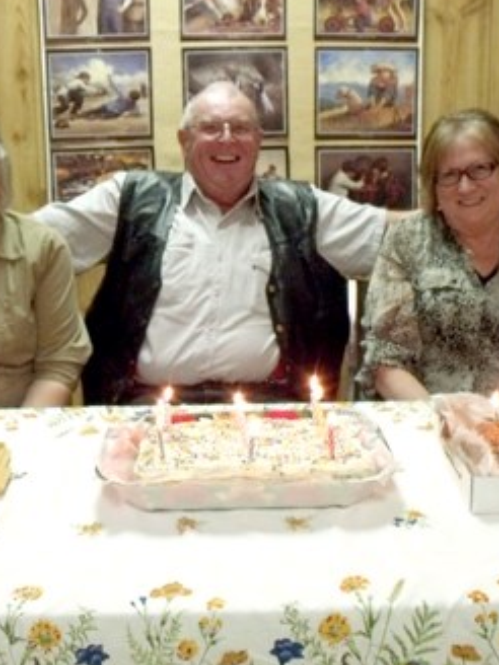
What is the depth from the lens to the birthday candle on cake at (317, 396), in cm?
138.1
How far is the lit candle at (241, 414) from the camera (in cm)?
134.7
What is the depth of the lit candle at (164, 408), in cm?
134.4
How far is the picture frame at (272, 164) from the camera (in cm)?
310.7
